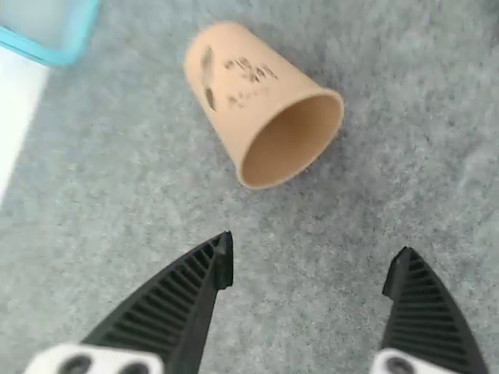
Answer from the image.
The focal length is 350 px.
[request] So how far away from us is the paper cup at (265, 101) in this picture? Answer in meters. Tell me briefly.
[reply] Looking through the camera, the paper cup at (265, 101) is about 0.180m away.
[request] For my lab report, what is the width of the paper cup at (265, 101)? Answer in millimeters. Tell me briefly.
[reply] The paper cup at (265, 101) is roughly 63mm across.
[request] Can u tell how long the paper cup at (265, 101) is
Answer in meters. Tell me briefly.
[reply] The object referred to as the paper cup at (265, 101) is roughly 0.110m long.
